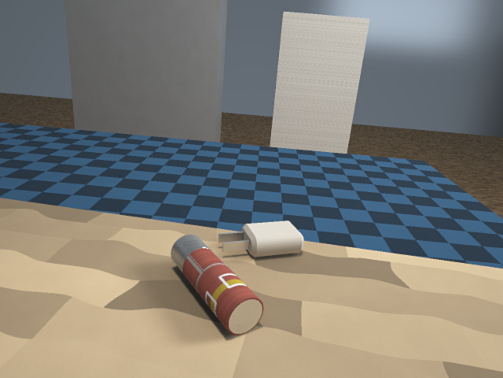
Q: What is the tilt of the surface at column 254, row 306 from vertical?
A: around 0°
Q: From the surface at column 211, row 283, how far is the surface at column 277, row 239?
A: around 7 centimeters
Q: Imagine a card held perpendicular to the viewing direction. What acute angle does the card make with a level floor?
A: around 70°
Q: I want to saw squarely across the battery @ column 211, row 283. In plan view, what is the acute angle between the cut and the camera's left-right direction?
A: around 34°
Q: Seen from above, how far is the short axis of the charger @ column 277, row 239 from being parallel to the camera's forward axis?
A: around 18°
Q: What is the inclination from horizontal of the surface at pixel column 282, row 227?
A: around 0°
